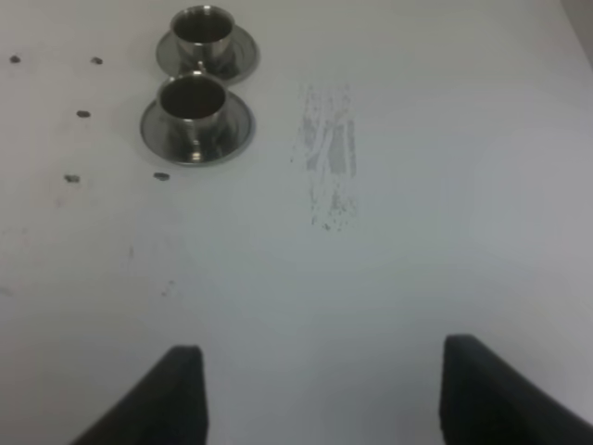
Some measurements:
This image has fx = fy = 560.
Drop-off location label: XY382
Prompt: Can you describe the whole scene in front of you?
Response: I'm looking down at a white surface with two metal cups on saucers toward the upper left. There are several small dark marks near them and a patch of grey scuffing to their right. Two dark, blurry gripper fingers reach in from the bottom edge.

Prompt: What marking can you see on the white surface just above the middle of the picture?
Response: There is a patchy, streaky grey scuff running up and down the surface.

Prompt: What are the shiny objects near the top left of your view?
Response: They are two metal cups, each sitting on a metal saucer.

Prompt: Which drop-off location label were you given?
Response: The drop-off location label is XY382.

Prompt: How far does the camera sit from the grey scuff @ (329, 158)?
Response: 18.9 inches.

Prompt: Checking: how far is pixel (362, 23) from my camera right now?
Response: 23.4 inches.

